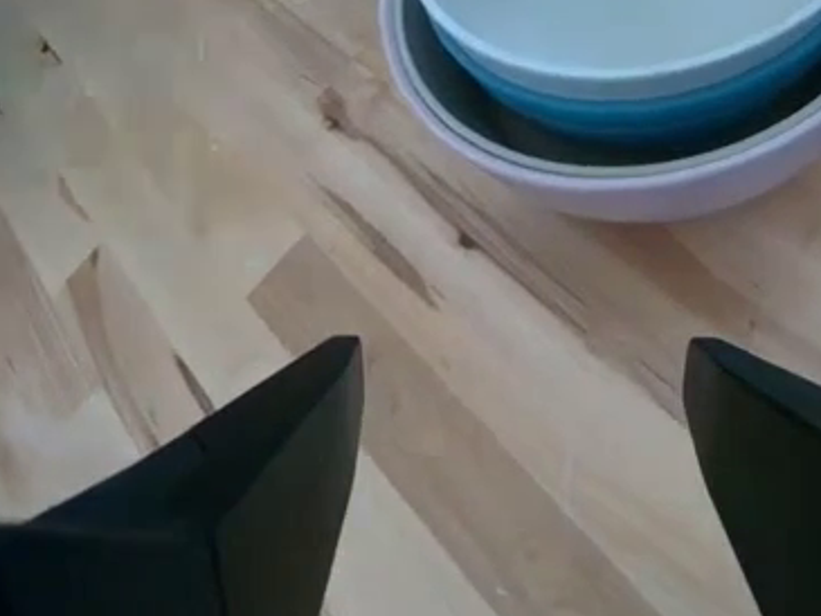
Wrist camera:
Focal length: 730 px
Estimate the straight-line distance from the gripper tips to the light blue bowl located at [709, 111]. In cm, please. A rough figure will do. 12 cm
left or right to line up w/ the large bowl located at [612, 185]? Right
How much approach distance remains between the fingertips and the large bowl located at [612, 185], in cm? A rough figure will do. 11 cm
